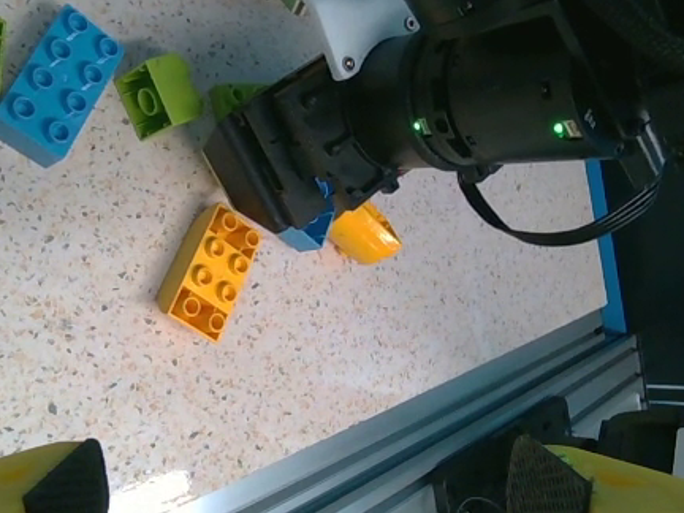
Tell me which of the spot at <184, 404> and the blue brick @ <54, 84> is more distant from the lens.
the spot at <184, 404>
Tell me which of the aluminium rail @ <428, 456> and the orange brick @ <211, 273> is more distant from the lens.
the aluminium rail
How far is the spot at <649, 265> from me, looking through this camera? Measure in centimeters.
71.9 cm
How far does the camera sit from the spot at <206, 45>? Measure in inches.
13.1 in
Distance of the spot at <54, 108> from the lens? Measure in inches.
9.8 in
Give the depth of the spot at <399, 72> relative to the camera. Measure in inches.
9.3 in
